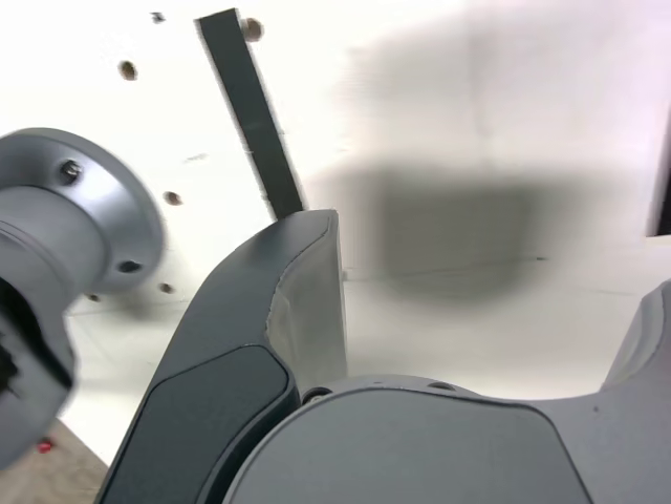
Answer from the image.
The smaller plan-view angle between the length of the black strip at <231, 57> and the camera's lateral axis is 75°.
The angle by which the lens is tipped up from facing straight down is 36°.
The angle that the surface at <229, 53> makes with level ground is 0°.
